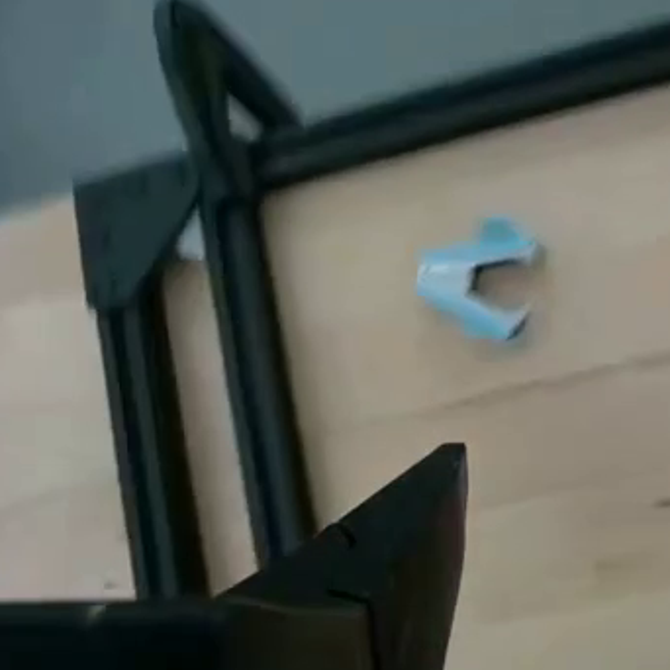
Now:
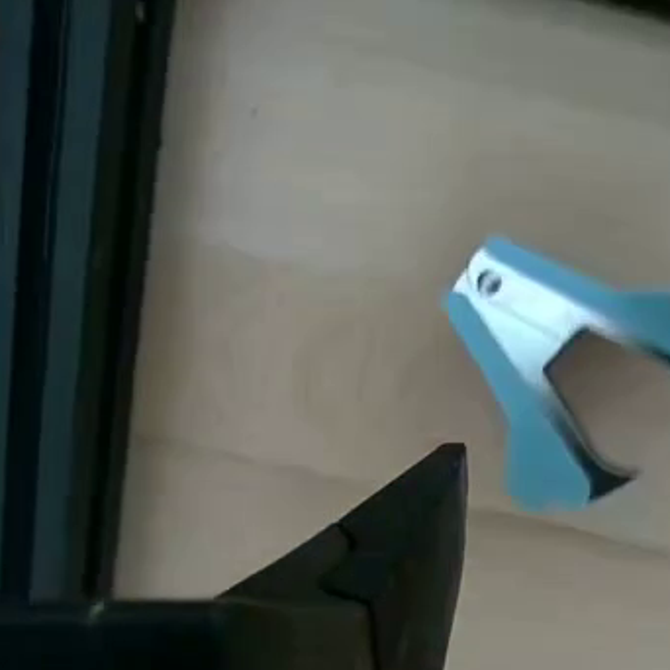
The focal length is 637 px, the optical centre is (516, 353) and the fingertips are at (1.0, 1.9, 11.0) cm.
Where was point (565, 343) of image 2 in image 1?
[474, 279]
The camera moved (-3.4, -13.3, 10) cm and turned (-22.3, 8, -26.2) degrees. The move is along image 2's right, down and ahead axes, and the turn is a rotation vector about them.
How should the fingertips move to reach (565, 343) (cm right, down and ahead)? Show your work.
Same point in image 1: (474, 279)
Lens distortion: small
Without the rotation = (474, 279) rotated by (22.3, -8, 26.2) degrees = (479, -29)
Shift in y = -29 - 343 = -372 px
Pixels from centre = -29 - 353 = -382 px
Depth = (focal length * move down - pixels from centre * move ahead) / shift = (637 * (-13.3) - (-382) * 10) / (-372) = (-8472.1 - (-3820)) / (-372) = -4652.1 / (-372) = 12.5 cm
Right of the camera = (x - centre x) * depth / focal length = (565 - 516) * 12.5 / 637 = 1.0 cm
Down from the camera = (y - centre y) * depth / focal length = (343 - 353) * 12.5 / 637 = -0.2 cm
Offset = (right, down, depth) - fingertips = (1.0, -0.2, 12.5) - (1.0, 1.9, 11.0) = (0.0, -2.1, 1.5) cm
Would closing now pinch that exact spot? no
